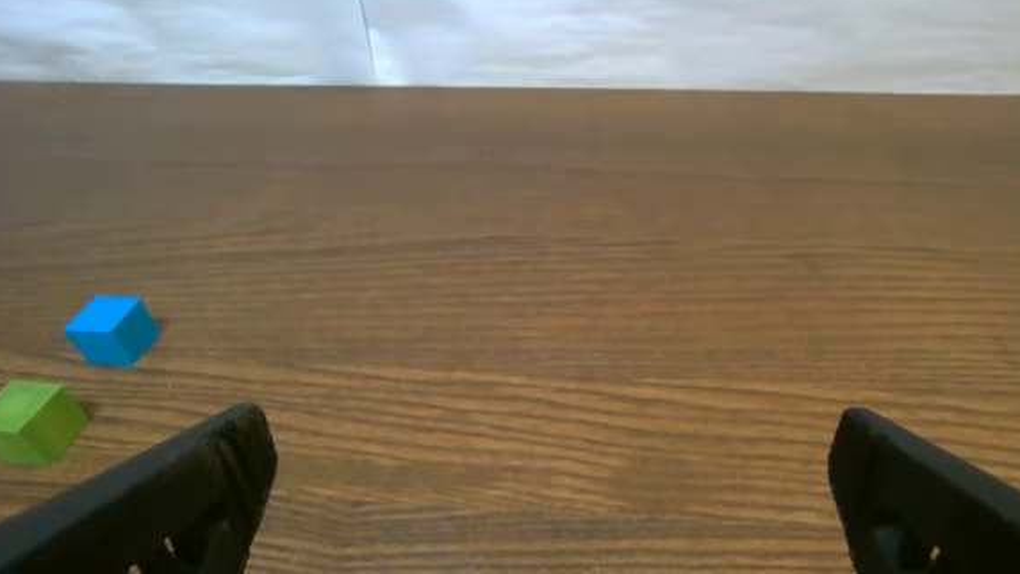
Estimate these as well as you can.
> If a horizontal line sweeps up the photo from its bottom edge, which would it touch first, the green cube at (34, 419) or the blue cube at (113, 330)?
the green cube
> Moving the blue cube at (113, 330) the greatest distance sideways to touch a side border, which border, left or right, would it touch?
right
